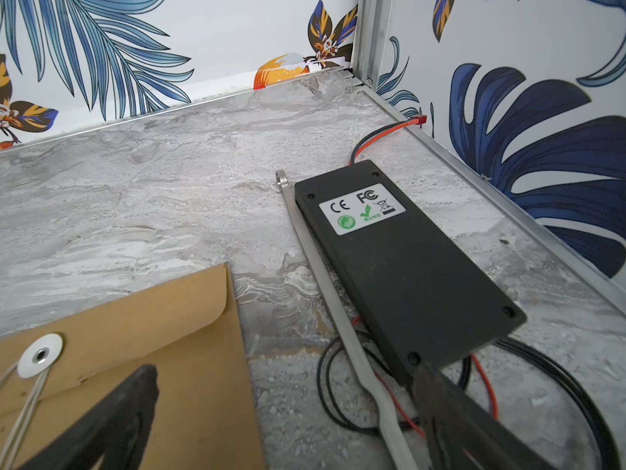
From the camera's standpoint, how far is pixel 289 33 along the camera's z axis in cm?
39.1

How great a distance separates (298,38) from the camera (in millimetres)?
400

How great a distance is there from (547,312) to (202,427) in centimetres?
21.0

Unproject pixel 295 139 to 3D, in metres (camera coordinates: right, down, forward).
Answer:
(-0.022, -0.101, 0.295)

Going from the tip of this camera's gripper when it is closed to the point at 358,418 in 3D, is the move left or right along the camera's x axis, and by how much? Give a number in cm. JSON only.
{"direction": "right", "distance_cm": 3.1}

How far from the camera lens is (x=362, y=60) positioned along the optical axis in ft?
1.334

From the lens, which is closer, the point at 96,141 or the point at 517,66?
the point at 517,66

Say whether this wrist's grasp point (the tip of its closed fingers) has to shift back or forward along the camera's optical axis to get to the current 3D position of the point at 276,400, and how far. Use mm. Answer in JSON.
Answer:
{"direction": "forward", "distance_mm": 45}

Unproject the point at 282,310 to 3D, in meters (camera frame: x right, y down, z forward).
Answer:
(-0.021, 0.046, 0.171)

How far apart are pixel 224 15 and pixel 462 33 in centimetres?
29.4

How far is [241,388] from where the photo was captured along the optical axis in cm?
14.2

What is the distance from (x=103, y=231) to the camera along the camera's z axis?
0.695 feet

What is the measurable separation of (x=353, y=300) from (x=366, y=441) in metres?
0.063

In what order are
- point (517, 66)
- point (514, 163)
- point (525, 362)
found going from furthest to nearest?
point (514, 163), point (517, 66), point (525, 362)

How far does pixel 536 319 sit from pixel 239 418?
18.1cm

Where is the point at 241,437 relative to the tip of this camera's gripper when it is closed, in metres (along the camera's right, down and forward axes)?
(-0.027, 0.045, 0.034)

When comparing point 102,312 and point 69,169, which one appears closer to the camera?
point 102,312

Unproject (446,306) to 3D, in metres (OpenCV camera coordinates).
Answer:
(0.071, 0.036, 0.150)

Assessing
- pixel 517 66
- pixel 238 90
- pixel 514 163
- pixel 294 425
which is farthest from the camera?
pixel 238 90

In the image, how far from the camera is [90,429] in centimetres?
6.2

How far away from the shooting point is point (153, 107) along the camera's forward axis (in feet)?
1.235

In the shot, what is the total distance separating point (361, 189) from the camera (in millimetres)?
206

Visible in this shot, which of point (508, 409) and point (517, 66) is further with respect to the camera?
point (517, 66)

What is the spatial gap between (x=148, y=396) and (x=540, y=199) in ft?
1.014

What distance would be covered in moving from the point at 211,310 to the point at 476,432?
0.467ft

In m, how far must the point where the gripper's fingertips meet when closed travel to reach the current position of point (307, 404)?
0.056

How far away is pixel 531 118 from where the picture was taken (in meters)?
0.236
